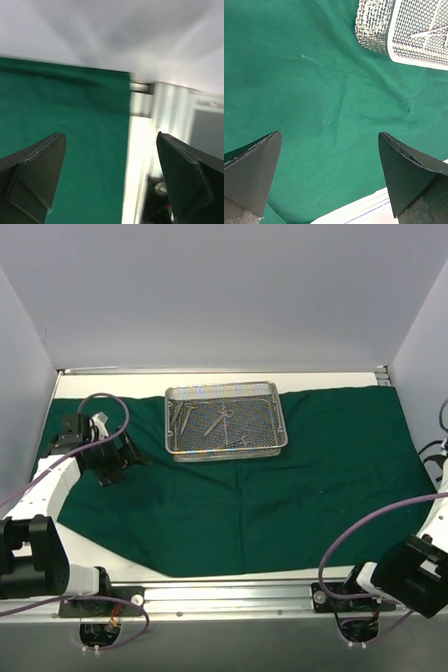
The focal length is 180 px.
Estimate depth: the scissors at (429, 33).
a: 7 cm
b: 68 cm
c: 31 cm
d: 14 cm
c: 31 cm
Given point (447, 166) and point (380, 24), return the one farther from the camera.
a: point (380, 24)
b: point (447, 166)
a: point (380, 24)
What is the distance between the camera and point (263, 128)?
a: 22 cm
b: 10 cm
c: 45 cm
a: 22 cm
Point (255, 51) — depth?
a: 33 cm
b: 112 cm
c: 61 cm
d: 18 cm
d: 18 cm
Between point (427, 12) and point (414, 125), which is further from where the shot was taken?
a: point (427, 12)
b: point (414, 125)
b: point (414, 125)
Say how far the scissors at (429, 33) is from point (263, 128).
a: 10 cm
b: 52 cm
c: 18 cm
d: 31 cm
d: 31 cm
